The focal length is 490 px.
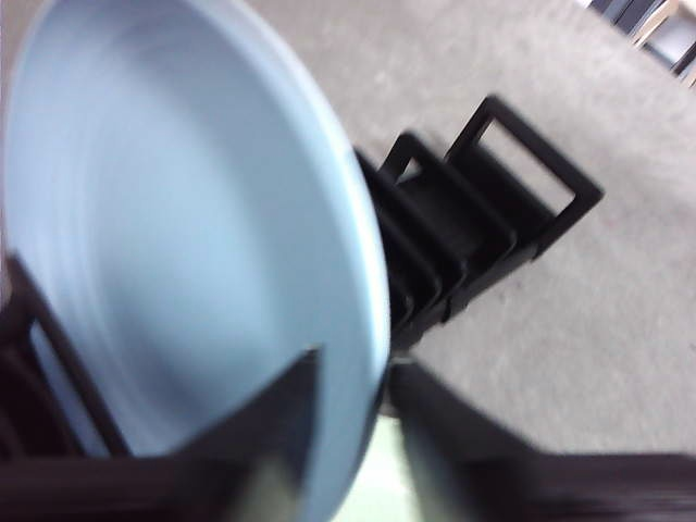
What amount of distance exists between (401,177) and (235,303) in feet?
0.639

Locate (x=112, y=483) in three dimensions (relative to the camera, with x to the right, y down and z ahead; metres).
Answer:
(-0.027, 0.024, 0.054)

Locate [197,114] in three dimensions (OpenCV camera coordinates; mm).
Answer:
(-54, -50, 169)

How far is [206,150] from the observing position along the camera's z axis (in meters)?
0.173

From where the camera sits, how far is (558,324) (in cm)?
38.1

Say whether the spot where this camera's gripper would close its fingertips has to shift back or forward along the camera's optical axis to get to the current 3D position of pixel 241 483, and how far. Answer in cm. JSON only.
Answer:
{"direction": "back", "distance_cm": 6.1}

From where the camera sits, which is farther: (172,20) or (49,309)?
(49,309)

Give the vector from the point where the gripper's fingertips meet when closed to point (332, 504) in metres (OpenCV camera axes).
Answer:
(-0.006, 0.039, 0.003)

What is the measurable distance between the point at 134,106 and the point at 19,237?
0.277ft

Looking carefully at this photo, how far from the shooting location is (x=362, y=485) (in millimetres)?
264

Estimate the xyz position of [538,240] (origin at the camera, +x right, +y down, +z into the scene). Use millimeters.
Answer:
(145, -16, 393)

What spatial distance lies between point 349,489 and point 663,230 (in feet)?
1.640

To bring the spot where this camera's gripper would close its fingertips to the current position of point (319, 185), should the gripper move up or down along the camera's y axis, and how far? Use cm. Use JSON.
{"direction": "up", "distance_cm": 4.8}

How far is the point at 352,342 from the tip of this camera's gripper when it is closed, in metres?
0.006

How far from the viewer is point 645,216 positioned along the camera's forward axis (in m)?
0.515

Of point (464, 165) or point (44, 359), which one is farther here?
point (464, 165)

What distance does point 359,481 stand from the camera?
264 mm

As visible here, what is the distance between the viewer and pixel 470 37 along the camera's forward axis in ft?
2.030

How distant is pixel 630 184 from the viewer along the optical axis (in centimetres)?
54.2

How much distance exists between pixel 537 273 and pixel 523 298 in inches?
1.38

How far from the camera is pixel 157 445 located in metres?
0.209

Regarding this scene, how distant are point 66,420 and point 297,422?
0.570ft

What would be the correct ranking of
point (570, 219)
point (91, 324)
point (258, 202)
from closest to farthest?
1. point (258, 202)
2. point (91, 324)
3. point (570, 219)

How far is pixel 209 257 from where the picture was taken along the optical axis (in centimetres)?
18.5

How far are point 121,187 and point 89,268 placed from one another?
0.145 ft

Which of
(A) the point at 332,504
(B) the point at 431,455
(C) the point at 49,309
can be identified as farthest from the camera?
(C) the point at 49,309
